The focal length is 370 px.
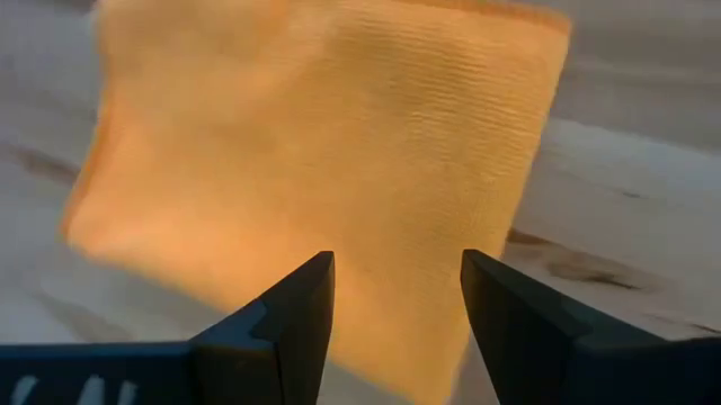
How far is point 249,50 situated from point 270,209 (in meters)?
0.07

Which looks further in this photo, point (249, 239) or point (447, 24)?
point (249, 239)

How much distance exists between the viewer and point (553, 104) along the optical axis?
0.14 meters

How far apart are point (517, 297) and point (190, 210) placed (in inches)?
6.76

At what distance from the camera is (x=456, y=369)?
0.522 feet

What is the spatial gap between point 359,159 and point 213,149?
7.9 centimetres

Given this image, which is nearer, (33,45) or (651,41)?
(651,41)

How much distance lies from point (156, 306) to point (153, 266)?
0.141 ft

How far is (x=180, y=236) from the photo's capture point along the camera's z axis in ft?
0.63

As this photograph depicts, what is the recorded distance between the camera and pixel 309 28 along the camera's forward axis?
0.509ft

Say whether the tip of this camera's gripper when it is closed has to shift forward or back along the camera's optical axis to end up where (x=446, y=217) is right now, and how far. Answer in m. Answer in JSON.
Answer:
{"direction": "forward", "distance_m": 0.041}

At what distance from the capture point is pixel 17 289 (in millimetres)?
265

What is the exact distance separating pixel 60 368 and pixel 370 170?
131 millimetres

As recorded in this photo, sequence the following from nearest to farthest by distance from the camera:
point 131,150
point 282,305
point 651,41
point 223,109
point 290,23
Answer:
point 282,305
point 651,41
point 290,23
point 223,109
point 131,150

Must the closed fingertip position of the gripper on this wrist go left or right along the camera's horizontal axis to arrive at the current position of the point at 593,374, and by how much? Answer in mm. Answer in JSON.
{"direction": "right", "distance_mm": 23}

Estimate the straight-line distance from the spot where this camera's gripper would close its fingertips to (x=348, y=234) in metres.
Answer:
0.06

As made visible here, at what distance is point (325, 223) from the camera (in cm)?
16.9

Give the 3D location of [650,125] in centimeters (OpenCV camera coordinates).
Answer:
(10.0, -2.8, 12.7)

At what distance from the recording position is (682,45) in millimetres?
120

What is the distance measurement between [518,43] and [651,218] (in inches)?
3.15

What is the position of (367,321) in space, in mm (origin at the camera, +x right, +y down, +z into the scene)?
(1, 54, 166)

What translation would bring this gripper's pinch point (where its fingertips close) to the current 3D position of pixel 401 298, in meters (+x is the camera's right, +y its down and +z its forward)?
(0.005, 0.024, 0.052)

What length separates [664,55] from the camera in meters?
0.12

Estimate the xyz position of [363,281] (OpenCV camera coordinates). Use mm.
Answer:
(-1, 36, 166)

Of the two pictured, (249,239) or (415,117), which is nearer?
(415,117)

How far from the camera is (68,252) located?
24.0 cm

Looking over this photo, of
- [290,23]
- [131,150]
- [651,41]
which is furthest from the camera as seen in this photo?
[131,150]
